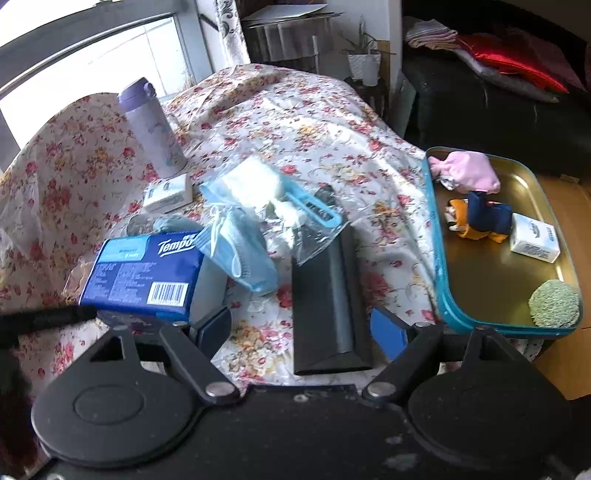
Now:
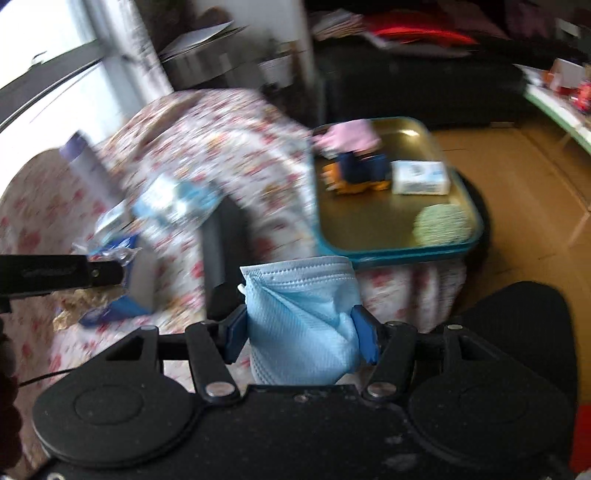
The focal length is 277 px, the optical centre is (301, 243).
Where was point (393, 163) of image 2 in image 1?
[514, 216]
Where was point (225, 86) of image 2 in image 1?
[308, 71]
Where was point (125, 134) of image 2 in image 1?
[193, 96]
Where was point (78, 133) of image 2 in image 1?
[143, 80]
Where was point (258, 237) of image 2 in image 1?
[371, 271]
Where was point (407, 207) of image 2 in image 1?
[519, 269]
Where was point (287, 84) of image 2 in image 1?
[372, 83]
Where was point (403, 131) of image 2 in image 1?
[516, 177]
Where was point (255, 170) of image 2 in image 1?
[361, 180]
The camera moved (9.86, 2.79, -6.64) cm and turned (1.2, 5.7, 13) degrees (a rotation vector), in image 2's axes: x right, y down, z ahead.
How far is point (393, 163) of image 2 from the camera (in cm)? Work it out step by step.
Same point in image 1: (514, 216)
Lens distortion: too large to triangulate
Depth by eye ≈ 36.8 cm
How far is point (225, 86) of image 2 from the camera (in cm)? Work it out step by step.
Same point in image 1: (308, 71)
Lens distortion: too large to triangulate
Depth by eye ≈ 88.2 cm
